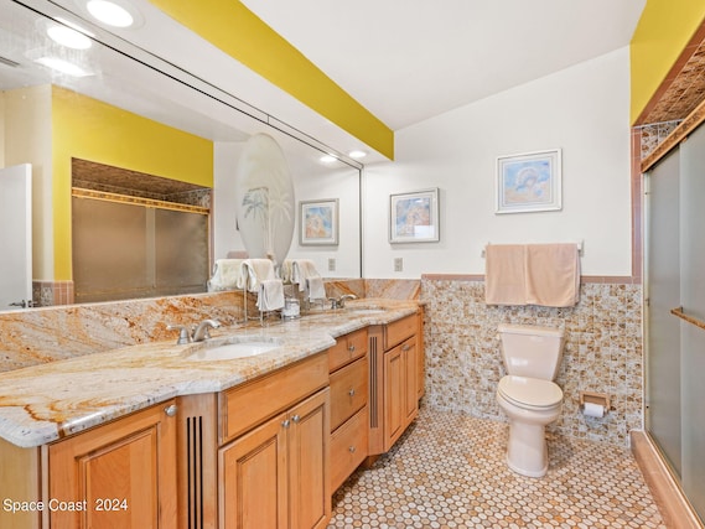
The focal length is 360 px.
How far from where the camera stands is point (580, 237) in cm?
235

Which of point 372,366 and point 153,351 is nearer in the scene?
point 153,351

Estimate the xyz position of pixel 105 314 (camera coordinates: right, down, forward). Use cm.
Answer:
(-88, 18, 129)

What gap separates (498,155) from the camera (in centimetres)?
258

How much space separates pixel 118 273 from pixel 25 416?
807 millimetres

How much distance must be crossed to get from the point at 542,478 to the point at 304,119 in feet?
7.79

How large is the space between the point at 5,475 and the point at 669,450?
259cm

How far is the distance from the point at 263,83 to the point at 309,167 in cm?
98

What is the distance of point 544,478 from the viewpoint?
1944 mm

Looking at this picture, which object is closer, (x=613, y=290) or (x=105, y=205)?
(x=105, y=205)

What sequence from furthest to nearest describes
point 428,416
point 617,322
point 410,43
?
point 428,416 > point 617,322 > point 410,43

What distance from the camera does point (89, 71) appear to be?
4.37 ft

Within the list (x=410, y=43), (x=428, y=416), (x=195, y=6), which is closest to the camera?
(x=195, y=6)

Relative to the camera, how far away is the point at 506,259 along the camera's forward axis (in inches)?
97.6

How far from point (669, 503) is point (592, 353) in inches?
34.4

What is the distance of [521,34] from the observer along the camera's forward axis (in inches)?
75.2

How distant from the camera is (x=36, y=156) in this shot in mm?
1208

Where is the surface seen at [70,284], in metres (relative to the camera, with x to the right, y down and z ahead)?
(-1.01, 0.07, 1.28)

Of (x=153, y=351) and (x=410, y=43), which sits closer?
(x=153, y=351)

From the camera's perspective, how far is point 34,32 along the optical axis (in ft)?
3.86

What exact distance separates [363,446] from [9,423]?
5.13 ft

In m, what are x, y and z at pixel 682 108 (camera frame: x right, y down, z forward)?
(1.72, -0.81, 1.91)

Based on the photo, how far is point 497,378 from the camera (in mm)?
2577
